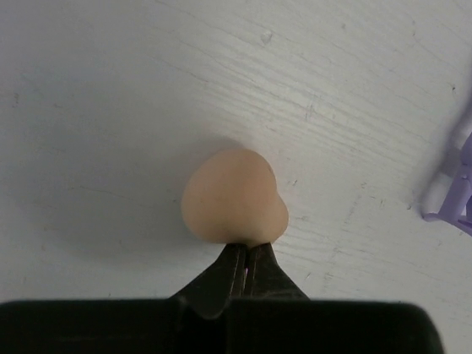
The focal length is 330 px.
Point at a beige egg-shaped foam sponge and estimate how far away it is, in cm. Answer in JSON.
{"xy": [233, 204], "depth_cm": 11.5}
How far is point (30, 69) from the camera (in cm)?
11.1
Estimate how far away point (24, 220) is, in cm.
12.9
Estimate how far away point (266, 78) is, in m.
0.13
